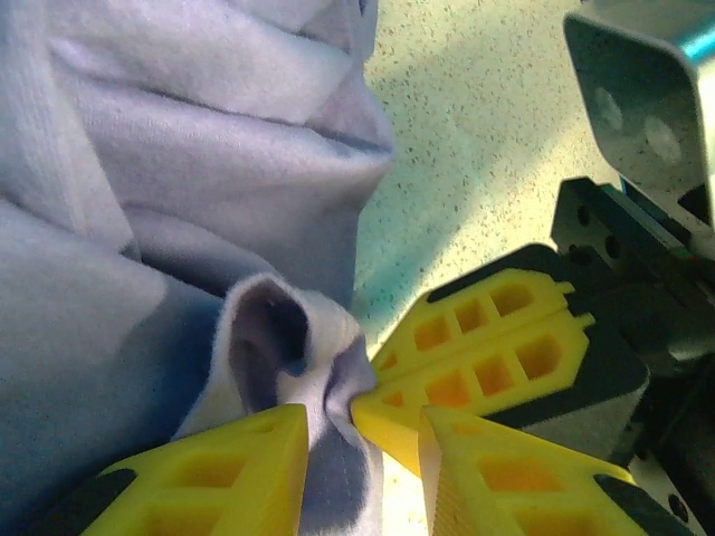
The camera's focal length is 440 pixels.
The fingertips will meet the cloth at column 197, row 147 after a gripper-frame move of 0.035 metres left, 0.054 metres up and 0.024 metres forward.
